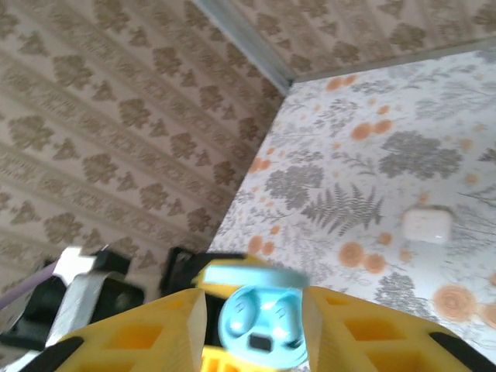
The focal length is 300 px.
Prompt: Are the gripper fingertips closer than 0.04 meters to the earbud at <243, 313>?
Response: no

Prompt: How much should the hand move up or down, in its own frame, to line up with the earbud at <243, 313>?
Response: down: 0.067 meters

